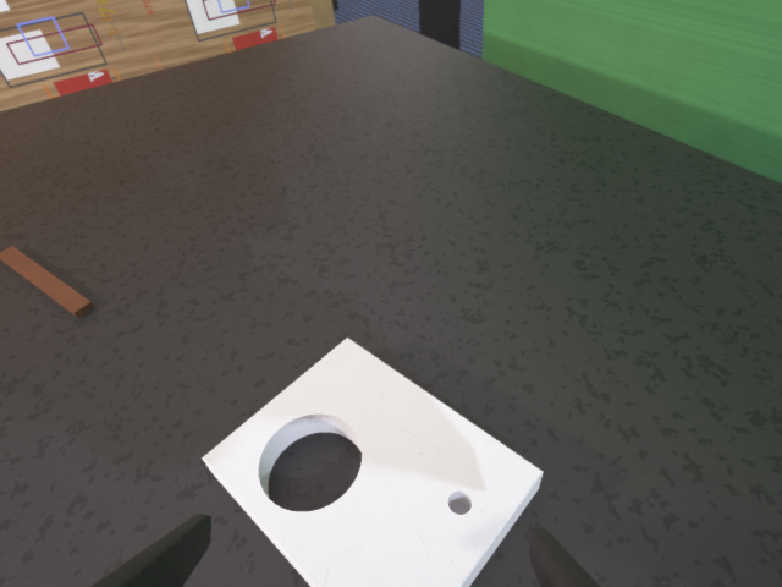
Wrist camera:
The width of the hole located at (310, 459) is 32 millimeters.
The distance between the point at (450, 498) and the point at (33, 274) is 235 millimeters.
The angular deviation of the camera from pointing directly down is 47 degrees.
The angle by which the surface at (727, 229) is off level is 0 degrees.
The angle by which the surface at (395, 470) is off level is 0 degrees.
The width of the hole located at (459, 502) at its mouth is 7 millimeters.
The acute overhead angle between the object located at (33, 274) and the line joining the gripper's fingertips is 34 degrees.
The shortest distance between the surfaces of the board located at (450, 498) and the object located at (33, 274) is 117 millimeters.
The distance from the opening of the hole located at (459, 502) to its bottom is 7 millimeters.
